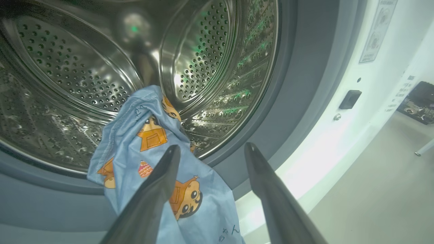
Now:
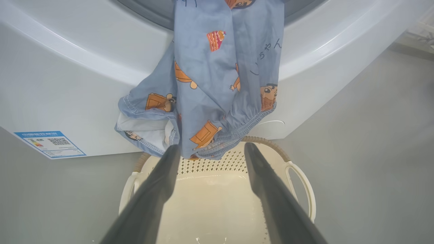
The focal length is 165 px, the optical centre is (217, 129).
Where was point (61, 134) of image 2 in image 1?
out of view
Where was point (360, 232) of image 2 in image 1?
out of view
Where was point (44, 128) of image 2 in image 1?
out of view
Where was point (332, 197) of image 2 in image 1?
out of view
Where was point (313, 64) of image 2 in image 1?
hidden
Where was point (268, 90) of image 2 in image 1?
out of view
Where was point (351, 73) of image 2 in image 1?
[319, 196]
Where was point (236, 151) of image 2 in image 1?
out of view
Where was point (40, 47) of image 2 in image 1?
out of view
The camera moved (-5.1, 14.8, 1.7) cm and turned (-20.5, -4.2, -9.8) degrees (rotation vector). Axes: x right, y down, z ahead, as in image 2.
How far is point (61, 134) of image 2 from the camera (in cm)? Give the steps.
Match in image 1: out of view, so can't triangulate
Depth: about 26.5 cm
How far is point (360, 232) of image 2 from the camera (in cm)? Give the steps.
Match in image 1: out of view, so can't triangulate
Depth: about 43.0 cm
